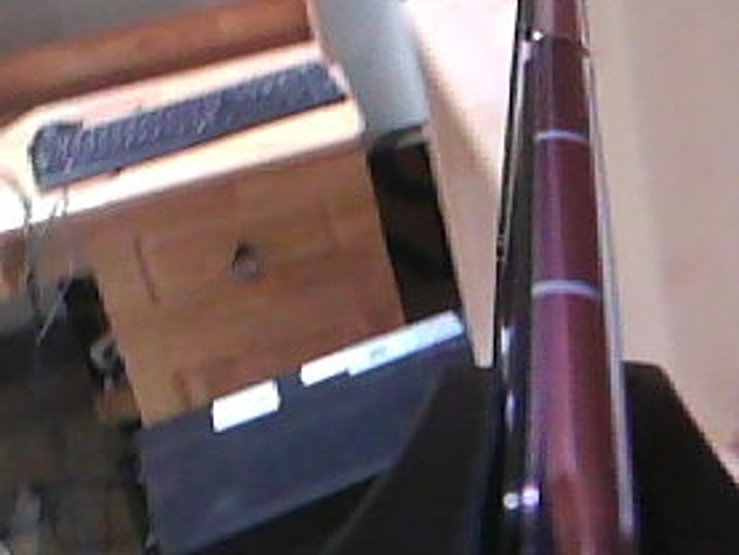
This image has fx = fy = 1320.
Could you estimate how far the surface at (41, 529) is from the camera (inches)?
96.7

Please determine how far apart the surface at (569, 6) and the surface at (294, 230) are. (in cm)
171.4

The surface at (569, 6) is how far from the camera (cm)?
15.2

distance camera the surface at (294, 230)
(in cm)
186.1

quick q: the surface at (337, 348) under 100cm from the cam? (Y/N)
N

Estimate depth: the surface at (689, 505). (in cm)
9.1

